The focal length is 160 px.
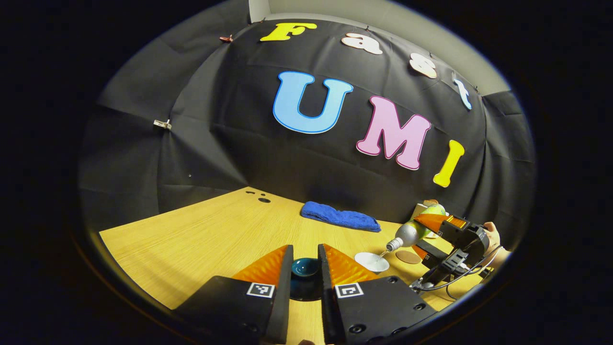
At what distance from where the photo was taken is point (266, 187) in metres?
0.778

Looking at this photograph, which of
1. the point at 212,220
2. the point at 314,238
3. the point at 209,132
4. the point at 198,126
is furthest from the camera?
the point at 209,132

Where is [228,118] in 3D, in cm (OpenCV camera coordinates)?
(-39.4, -31.9, 62.8)

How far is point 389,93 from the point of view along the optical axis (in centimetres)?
61.0

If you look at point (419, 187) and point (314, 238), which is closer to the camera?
point (314, 238)

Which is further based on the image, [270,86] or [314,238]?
[270,86]

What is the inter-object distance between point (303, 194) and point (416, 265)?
24.27 inches

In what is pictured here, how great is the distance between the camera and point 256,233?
1.171ft

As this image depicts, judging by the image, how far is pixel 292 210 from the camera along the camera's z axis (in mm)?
642

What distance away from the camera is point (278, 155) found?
71.3 centimetres

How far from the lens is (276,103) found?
62.1 centimetres

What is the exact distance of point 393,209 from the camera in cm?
75.9

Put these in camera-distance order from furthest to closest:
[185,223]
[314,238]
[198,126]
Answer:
[198,126], [314,238], [185,223]

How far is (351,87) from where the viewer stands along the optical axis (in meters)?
0.612

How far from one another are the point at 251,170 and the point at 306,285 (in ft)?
2.396

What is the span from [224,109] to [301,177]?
0.550m

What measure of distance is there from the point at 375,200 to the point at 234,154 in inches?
30.31

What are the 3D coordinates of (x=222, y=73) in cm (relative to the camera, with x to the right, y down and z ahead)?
(-44.4, -59.4, 51.9)

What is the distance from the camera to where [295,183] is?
29.65 inches

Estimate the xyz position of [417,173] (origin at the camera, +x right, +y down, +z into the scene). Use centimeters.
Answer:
(58.4, -1.8, 69.5)

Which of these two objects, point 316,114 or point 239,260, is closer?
point 239,260

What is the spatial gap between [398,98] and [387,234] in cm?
76.4

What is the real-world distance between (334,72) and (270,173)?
666 millimetres
